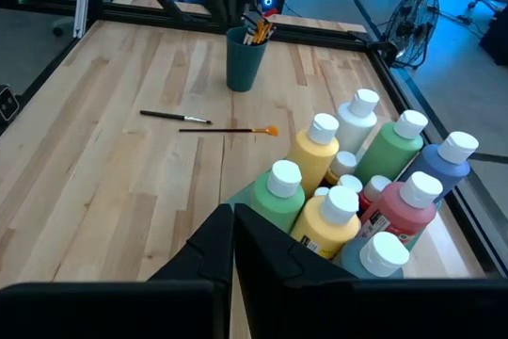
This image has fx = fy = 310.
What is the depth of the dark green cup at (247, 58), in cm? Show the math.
Real size ≈ 6.4 cm
Endpoints: (227, 58), (261, 59)
Size in the image = √((261 − 227)² + (59 − 58)²) = 34 px
Distance = focal length × real size ÷ size in the image = 310 × 6.4 ÷ 34 = 58.4 cm
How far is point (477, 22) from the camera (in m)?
3.44
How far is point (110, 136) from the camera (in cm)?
51.1
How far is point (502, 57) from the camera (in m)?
2.84
